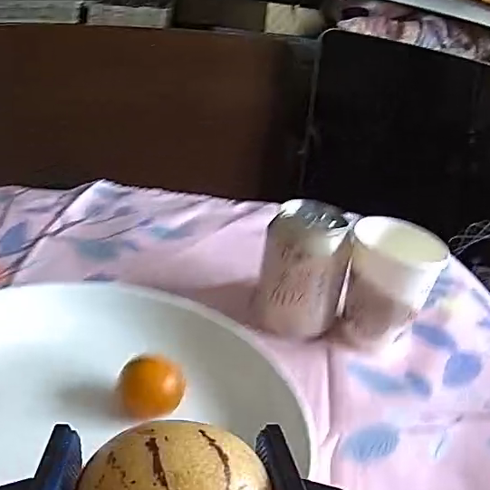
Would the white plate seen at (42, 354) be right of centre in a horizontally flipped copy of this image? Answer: Yes
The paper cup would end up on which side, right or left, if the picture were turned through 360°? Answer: Right
